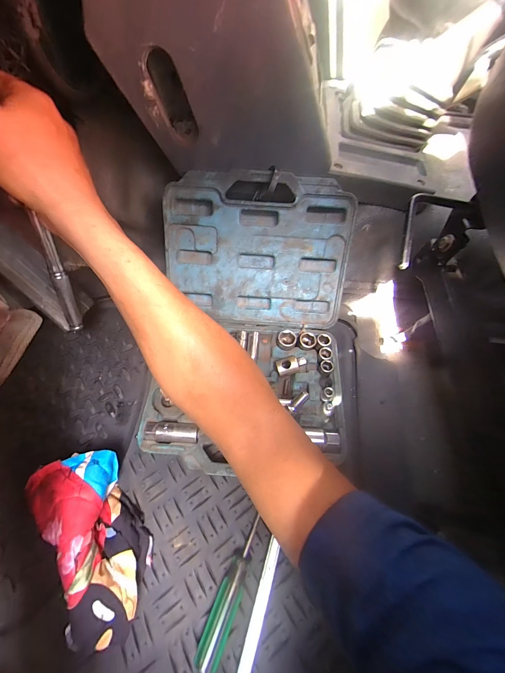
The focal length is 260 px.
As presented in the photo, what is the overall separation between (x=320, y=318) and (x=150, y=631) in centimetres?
38.9

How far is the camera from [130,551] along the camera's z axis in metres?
0.264

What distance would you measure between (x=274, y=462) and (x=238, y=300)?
0.796 feet

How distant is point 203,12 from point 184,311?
25.6 cm

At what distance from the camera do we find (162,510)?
0.979 feet

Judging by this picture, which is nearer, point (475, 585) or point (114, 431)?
point (475, 585)

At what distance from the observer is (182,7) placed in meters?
0.225

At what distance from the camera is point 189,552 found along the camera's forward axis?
11.08 inches

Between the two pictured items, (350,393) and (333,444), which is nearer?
(333,444)

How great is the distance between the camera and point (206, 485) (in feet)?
1.019

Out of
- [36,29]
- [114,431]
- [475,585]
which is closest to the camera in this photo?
[475,585]

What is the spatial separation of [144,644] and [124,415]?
225 mm

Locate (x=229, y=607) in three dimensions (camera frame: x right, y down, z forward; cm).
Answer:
(-2.2, 25.4, 24.8)

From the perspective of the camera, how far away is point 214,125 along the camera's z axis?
0.290m

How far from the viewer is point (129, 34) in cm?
23.7

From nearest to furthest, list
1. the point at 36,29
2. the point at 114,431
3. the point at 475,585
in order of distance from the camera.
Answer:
the point at 475,585, the point at 36,29, the point at 114,431

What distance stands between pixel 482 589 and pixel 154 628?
0.925 feet

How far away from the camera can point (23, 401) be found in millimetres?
344

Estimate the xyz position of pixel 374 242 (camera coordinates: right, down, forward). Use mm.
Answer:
(181, -141, 395)

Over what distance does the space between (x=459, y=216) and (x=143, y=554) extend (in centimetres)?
50.6

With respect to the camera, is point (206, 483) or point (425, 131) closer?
point (206, 483)

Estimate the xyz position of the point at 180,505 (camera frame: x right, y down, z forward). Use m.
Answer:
(-0.082, 0.192, 0.301)

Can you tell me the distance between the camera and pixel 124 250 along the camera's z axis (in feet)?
0.701
